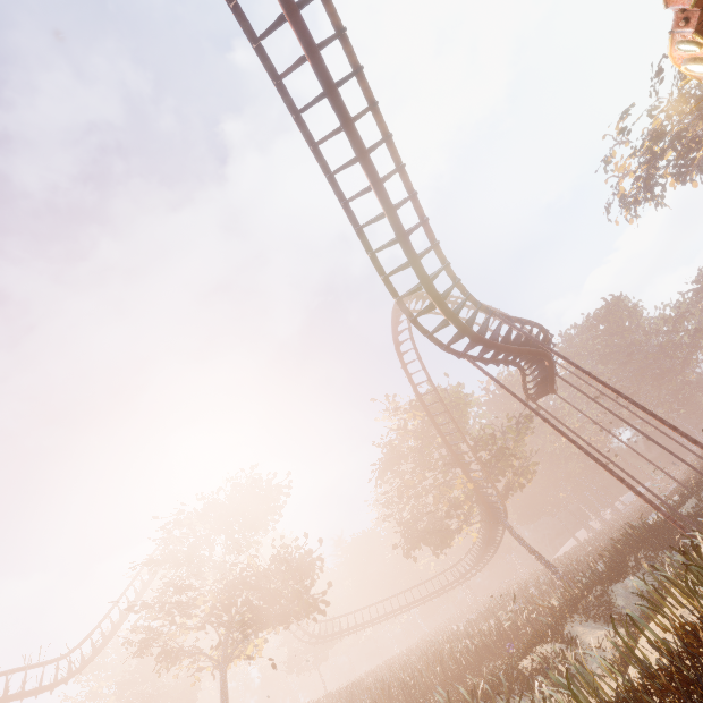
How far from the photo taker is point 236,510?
23.7 metres

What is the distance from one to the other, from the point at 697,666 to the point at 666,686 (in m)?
0.83

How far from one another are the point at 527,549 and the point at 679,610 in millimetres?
24709

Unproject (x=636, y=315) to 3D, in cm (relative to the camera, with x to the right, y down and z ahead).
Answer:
(5213, -663, 6673)

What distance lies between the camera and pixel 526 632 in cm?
2034

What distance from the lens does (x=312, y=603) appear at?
76.5 feet

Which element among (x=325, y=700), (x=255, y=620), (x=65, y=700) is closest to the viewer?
(x=255, y=620)

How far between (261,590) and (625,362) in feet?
262

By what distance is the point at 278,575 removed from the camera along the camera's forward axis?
21621 millimetres

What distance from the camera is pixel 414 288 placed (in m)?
12.6

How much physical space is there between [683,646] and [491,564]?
72.5m

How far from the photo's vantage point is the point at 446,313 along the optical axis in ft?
41.8

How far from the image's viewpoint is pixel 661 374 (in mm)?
59730

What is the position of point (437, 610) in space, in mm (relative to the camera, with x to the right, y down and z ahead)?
(17956, 54198, 76823)

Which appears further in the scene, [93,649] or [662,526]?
[93,649]

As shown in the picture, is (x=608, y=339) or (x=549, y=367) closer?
(x=549, y=367)

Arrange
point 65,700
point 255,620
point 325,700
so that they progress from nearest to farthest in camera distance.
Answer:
point 255,620 → point 325,700 → point 65,700

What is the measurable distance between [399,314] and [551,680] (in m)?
22.6

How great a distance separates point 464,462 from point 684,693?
25.0 meters

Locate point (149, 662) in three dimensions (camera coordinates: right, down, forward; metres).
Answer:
(-23.14, 35.54, 41.68)

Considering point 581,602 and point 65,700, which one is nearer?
point 581,602

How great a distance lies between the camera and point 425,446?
3181 cm

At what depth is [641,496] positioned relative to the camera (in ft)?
35.4
